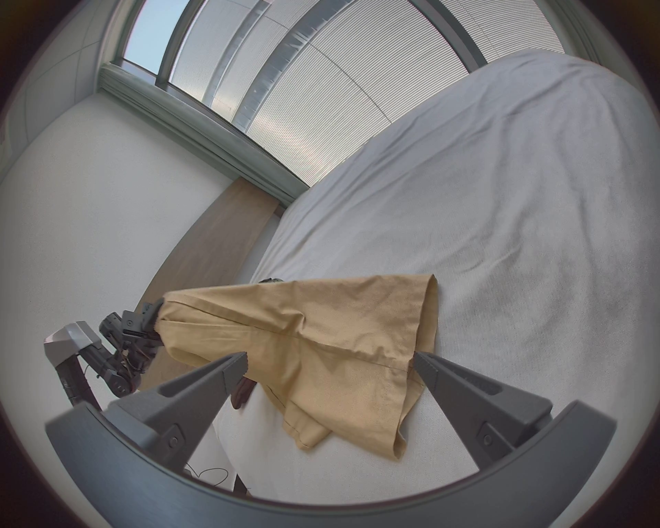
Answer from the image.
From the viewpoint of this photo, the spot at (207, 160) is 111.5 cm away.
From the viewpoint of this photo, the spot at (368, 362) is 19.4 cm away.
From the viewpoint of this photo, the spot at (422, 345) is 16.8 cm away.
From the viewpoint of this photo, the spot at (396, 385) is 15.0 cm away.
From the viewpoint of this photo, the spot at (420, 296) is 18.9 cm away.
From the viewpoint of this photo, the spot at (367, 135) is 97.6 cm away.
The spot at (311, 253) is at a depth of 54.5 cm.
